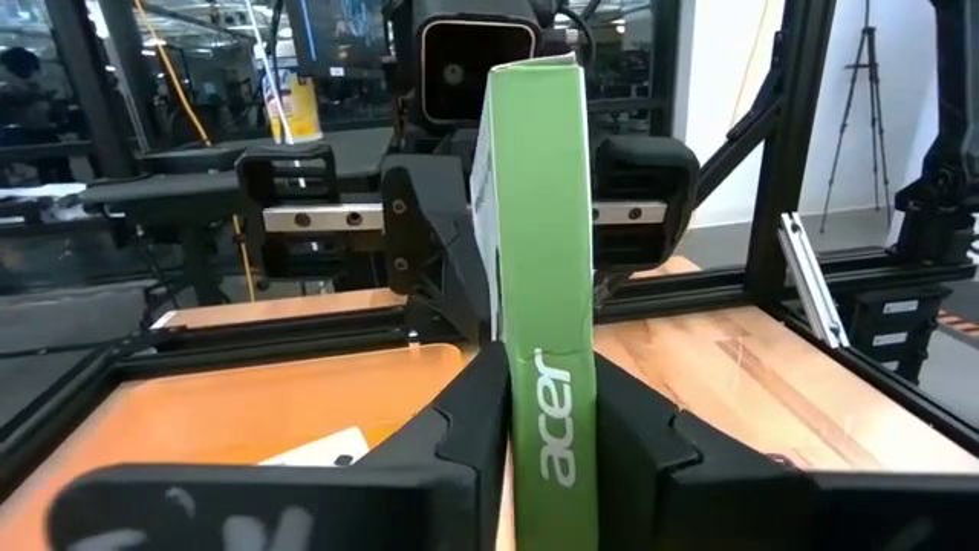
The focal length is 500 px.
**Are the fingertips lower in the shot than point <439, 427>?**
no

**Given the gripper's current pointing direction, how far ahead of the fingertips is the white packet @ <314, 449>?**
8.2 in

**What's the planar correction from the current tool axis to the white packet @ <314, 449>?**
5.8 in left; 7.5 in down

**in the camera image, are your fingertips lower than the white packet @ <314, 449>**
no

